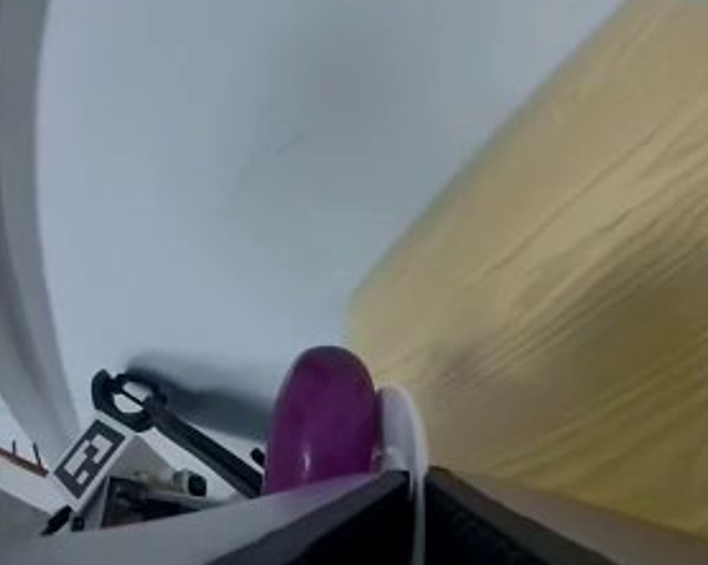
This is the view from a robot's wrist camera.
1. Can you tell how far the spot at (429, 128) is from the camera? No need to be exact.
About 43 cm.
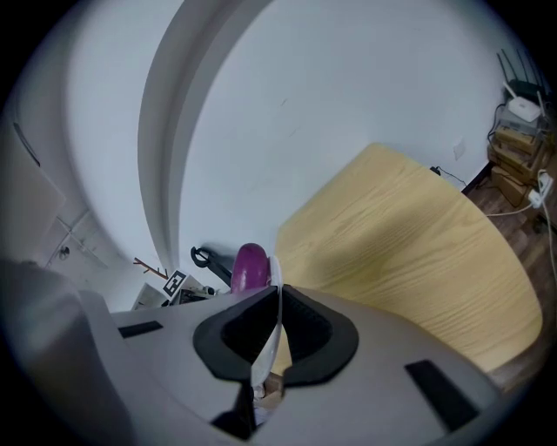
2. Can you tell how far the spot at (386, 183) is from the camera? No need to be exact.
About 26 cm.
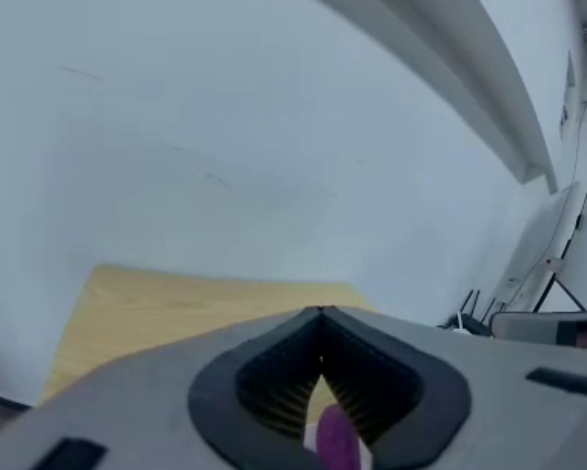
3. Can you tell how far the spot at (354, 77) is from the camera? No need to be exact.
About 38 cm.
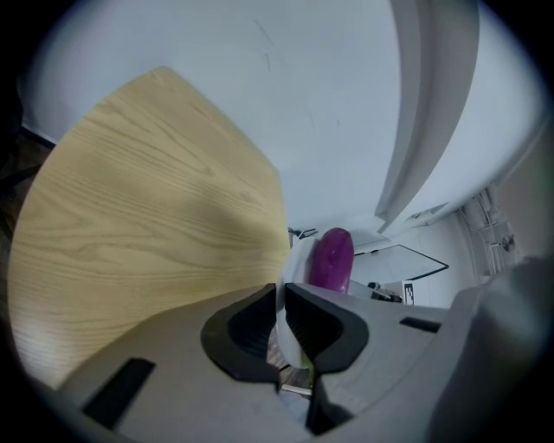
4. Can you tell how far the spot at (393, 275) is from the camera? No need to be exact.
About 150 cm.
